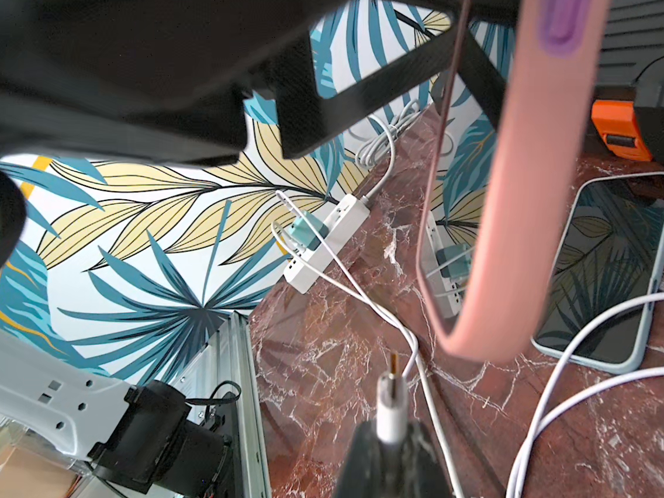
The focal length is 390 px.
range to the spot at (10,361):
36.8 cm
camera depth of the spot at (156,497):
58.6 cm
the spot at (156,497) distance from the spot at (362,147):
58.8 cm
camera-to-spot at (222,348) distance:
73.3 cm
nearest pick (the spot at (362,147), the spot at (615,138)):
the spot at (615,138)
